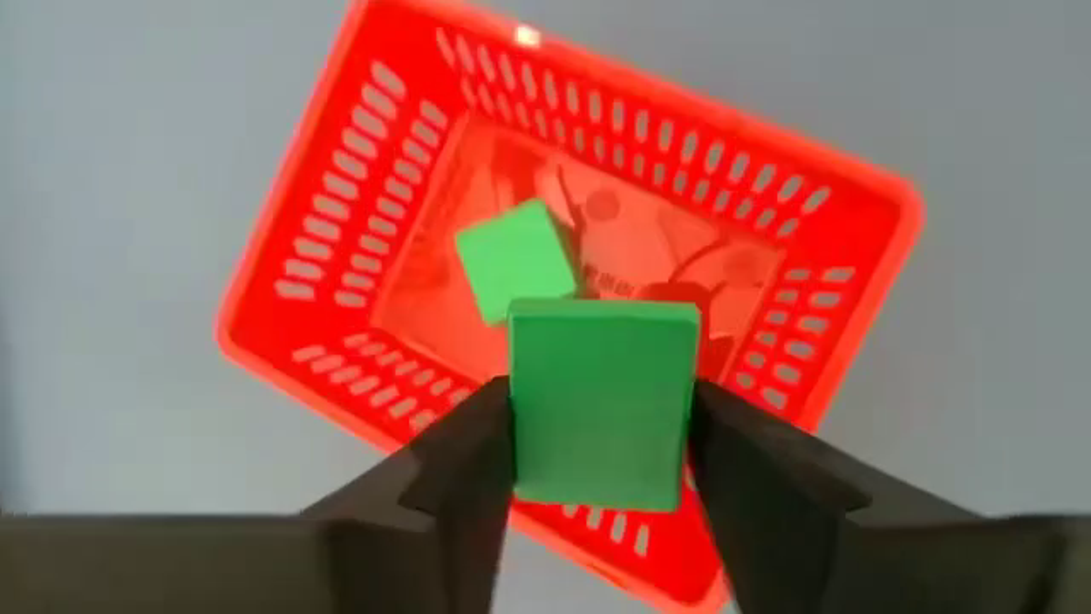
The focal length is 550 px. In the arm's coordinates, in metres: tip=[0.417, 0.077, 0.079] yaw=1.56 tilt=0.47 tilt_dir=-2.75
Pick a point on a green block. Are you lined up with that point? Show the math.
Green block: at (602, 403)
Going straight down, the gripper lands at: (600, 409)
Gap right in the image ~ 0.002 m
Gap up in the image ~ 0.002 m
Image right, in the arm's axes = (cos(yaw), sin(yaw)) = (cos(1.56), sin(1.56)) = (0.011, 1.000)
Image up, in the arm's axes = (-sin(yaw), cos(yaw)) = (-1.000, 0.011)
Move = gap right * image right + gap up * image up = 0.002 * (0.011, 1.000) + 0.002 * (-1.000, 0.011) = (-0.002, 0.002) m
Goal = tip + move = (0.417, 0.077) + (-0.002, 0.002) = (0.415, 0.079) m
Distance to move = sqrt((-0.002)**2 + 0.002**2) = 0.003 m
Lined up (within 0.02 m)? 0.003 < 0.02, so yes
